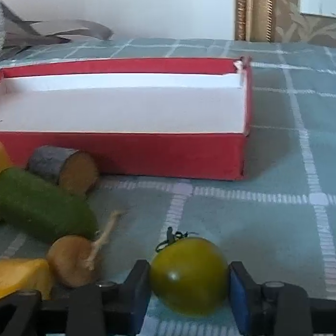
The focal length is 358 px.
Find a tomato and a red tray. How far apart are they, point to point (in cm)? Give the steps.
Tomato: pixel (189, 283), depth ≈ 12.5 cm
Red tray: pixel (85, 144), depth ≈ 23.2 cm
Gap across the image ≈ 9.3 cm
Depth gap = 23.2 - 12.5 = 10.7 cm
Straight-line distance = √(gap across the image² + depth gap²) = √(9.3² + 10.7²) = 14.2 cm
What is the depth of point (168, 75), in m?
0.391
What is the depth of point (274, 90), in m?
0.402
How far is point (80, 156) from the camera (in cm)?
21.9
